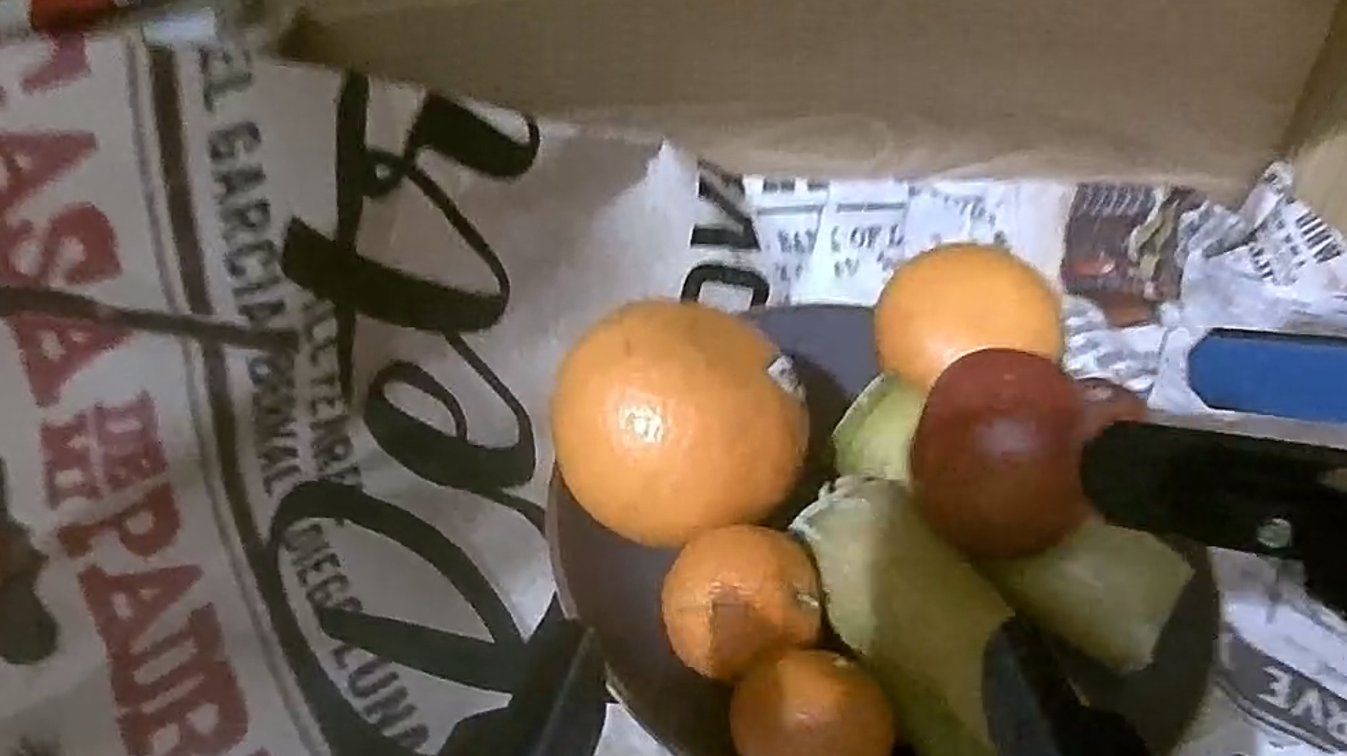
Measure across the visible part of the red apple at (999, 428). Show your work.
True span ≈ 4.9 cm
Edges: (999, 347), (999, 559)
Apparent span = 559 - 347 = 212 px
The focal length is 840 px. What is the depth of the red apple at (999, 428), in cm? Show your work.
Depth = focal length · true span / apparent span = 840 · 4.9 / 212 = 19.4 cm
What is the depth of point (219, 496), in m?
0.193
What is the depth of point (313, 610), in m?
0.189
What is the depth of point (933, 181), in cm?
36.8
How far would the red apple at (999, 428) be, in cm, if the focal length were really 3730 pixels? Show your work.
Depth = focal length · true span / apparent span = 3730 · 4.9 / 212 = 86.2 cm
